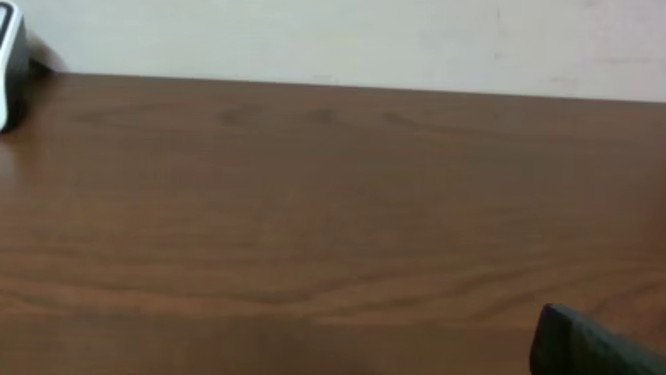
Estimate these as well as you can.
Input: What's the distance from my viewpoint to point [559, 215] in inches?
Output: 18.0 inches
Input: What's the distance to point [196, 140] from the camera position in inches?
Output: 18.7 inches
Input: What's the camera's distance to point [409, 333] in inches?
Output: 13.1 inches
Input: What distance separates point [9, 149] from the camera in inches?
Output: 16.7 inches
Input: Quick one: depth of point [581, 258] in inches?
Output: 16.4 inches
